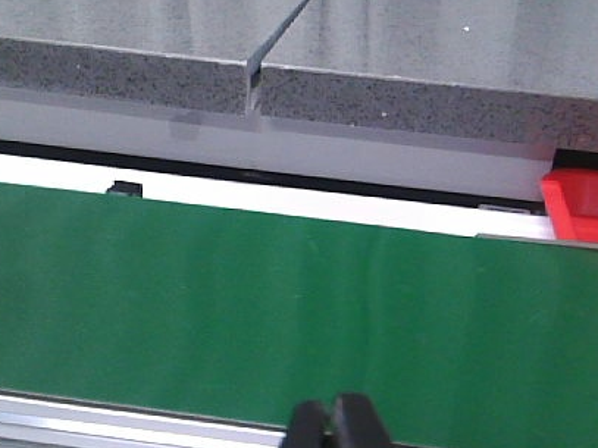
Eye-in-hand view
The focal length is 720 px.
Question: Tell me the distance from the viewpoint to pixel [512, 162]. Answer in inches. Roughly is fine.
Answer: 21 in

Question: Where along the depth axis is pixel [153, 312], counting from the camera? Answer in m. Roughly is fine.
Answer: 0.30 m

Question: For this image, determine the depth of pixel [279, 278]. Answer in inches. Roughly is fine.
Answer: 13 in

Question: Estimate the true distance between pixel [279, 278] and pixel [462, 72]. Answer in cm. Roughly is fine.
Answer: 27 cm

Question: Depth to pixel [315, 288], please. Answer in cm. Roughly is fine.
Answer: 32 cm

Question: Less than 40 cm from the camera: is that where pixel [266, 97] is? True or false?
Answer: false

